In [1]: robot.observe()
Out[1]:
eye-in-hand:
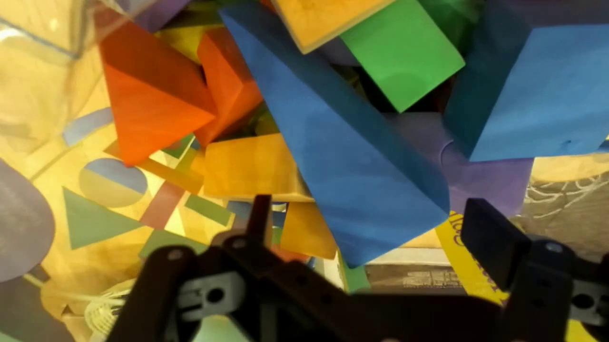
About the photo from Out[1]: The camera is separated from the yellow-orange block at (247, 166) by 209 mm.
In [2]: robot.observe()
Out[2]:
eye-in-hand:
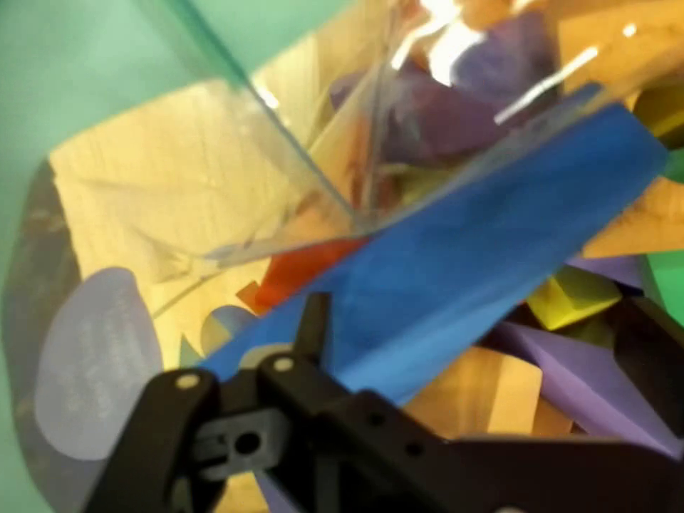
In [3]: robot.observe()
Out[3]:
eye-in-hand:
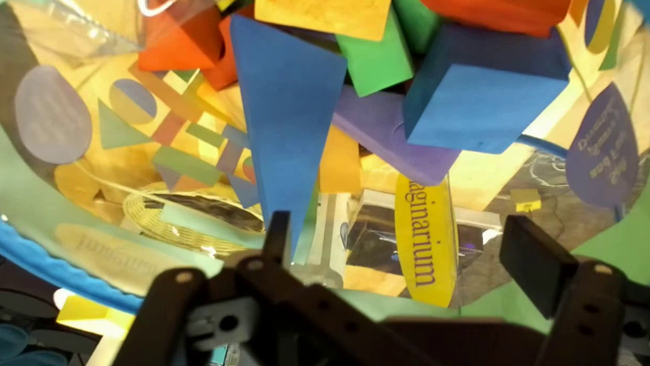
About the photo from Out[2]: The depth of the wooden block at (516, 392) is 208 mm.
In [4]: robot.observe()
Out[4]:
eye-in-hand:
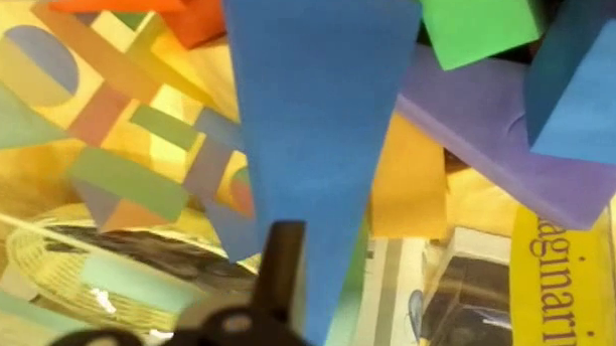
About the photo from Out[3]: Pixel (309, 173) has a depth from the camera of 232 mm.
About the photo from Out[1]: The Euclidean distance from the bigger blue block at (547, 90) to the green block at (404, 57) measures 69 mm.
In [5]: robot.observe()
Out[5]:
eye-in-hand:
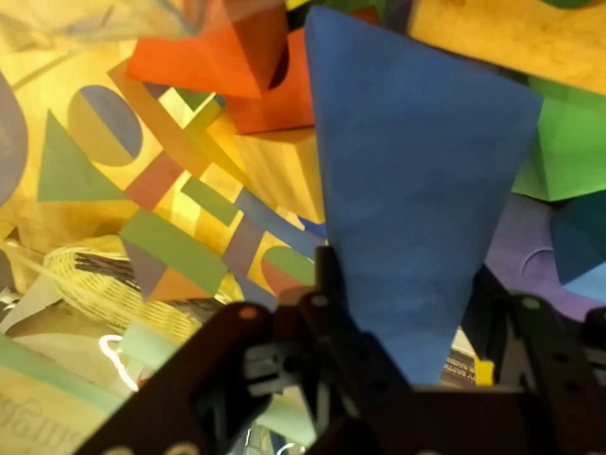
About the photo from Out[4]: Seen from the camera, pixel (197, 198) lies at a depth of 329 mm.
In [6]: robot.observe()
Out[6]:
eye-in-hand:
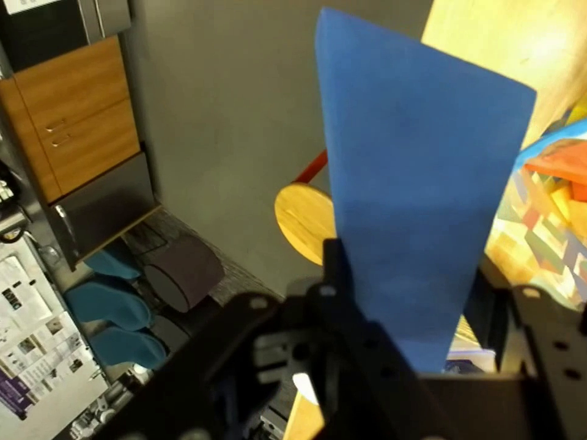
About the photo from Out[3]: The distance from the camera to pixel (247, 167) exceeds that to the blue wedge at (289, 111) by 95 mm.
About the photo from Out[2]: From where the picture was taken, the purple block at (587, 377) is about 198 mm away.
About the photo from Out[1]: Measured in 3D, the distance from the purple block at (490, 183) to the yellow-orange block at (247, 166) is 141 mm.
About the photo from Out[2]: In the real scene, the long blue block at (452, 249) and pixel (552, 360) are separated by 79 mm, point to point.
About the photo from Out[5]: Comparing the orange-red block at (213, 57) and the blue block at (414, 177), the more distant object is the orange-red block.
